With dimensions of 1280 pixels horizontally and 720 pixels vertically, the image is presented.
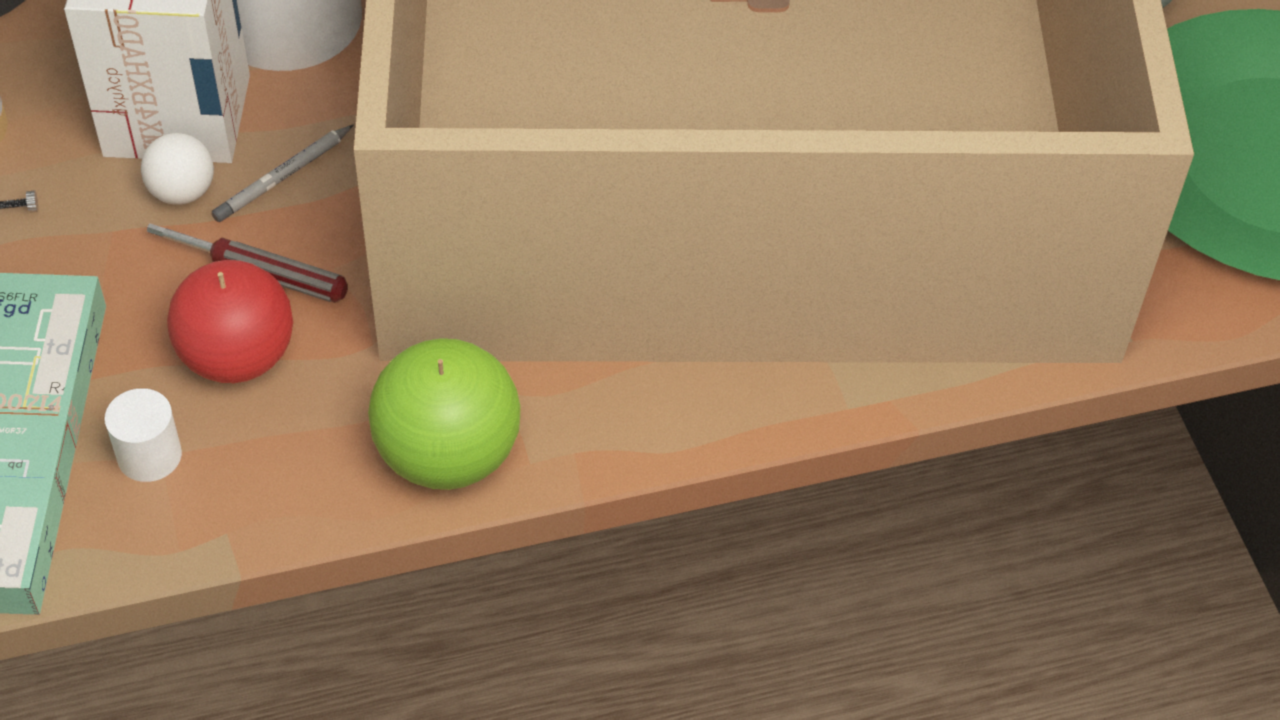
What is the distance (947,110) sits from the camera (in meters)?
1.284

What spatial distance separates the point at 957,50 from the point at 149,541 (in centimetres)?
55.9

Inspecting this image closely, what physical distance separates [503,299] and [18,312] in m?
0.257

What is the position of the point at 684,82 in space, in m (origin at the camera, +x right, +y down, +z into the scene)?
(0.026, -0.164, 1.292)

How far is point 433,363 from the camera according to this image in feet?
3.558

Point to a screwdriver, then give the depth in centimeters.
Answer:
[268,262], 118.9 centimeters

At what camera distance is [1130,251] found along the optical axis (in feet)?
3.624

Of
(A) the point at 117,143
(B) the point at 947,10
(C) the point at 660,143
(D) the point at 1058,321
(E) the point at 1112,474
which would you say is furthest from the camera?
(E) the point at 1112,474

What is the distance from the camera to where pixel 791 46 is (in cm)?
131.2

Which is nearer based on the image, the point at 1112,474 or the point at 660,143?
the point at 660,143

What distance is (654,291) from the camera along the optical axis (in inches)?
44.32

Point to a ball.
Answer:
[177, 168]

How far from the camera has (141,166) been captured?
121.3 centimetres

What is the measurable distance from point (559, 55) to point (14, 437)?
400mm

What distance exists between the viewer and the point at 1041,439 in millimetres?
2203

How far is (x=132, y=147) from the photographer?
48.92 inches

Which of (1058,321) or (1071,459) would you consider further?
(1071,459)

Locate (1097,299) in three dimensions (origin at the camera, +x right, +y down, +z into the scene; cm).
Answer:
(23.8, -3.1, 113.6)

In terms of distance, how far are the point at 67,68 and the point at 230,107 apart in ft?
0.401
